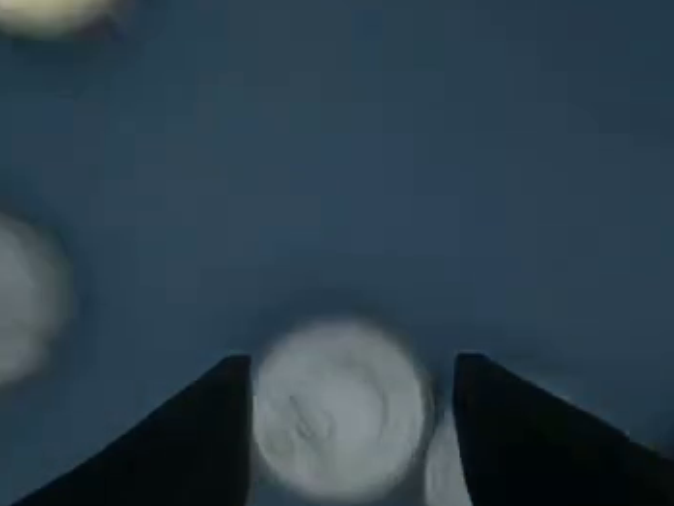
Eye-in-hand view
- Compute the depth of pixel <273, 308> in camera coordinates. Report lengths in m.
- The depth is 0.314 meters.
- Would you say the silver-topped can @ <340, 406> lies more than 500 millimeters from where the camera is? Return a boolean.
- false
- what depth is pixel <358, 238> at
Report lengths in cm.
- 31.8 centimeters from the camera.
